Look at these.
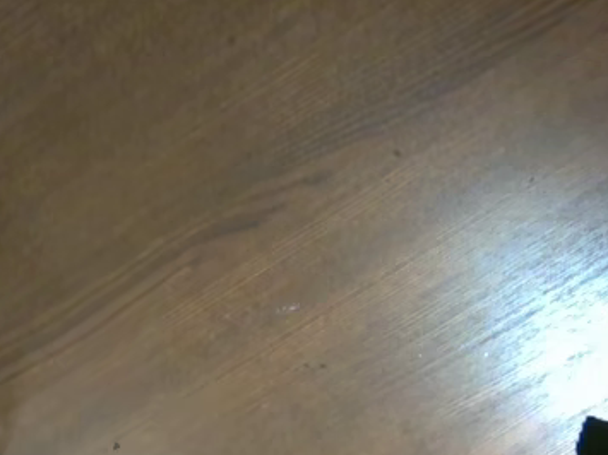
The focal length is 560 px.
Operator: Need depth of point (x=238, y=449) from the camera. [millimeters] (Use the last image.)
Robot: 374mm
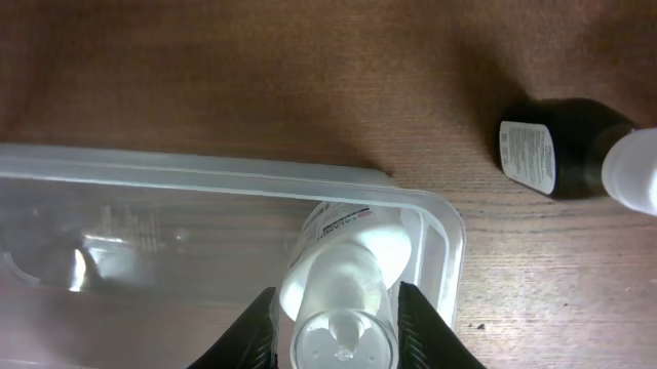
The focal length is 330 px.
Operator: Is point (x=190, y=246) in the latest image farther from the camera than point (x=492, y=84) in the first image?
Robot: no
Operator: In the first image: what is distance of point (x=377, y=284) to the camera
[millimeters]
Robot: 364mm
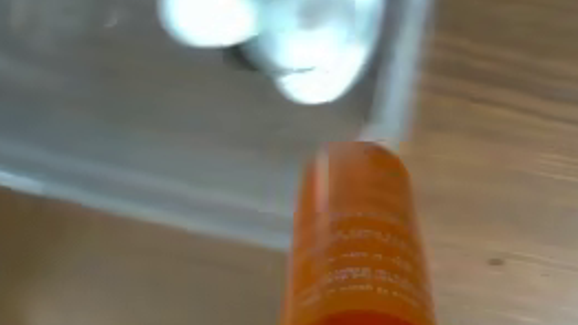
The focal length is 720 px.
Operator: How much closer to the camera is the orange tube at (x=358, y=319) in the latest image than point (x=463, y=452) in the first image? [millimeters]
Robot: 294mm
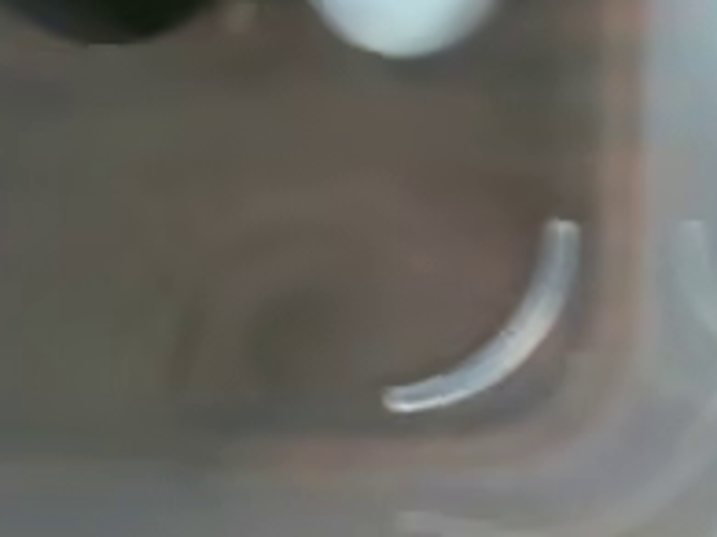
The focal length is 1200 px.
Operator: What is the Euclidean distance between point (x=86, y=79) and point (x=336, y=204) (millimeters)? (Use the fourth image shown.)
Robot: 35mm
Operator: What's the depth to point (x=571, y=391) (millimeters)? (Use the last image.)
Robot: 149mm
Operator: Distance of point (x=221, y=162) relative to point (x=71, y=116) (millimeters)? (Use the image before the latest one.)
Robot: 88mm
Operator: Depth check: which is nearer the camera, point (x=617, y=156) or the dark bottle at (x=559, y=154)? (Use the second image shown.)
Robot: point (x=617, y=156)
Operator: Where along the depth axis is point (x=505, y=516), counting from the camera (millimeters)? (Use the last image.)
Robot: 150mm
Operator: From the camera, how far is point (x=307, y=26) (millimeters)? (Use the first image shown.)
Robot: 335mm
